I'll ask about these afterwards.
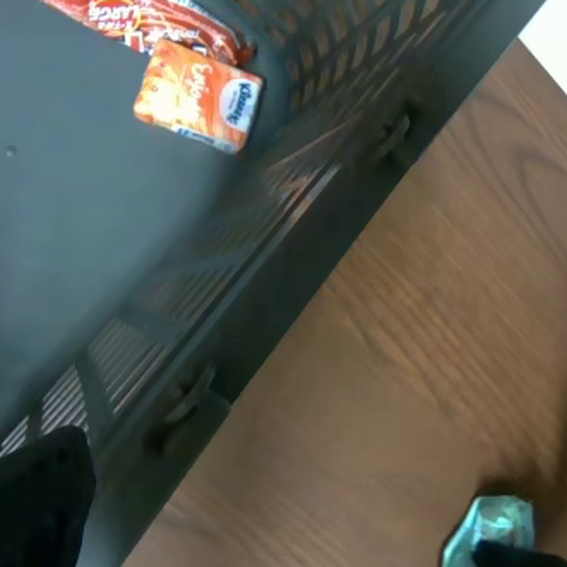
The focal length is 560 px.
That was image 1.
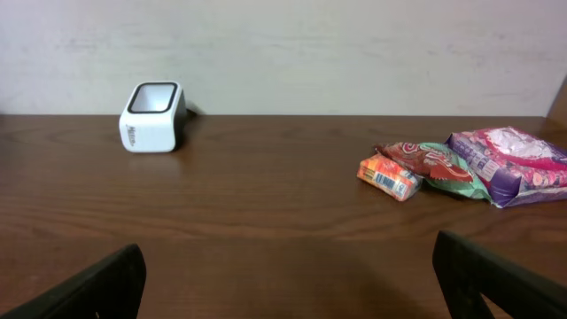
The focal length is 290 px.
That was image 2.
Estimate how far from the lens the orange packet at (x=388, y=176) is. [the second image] about 37.8 centimetres
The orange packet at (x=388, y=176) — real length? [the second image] about 7.9 centimetres
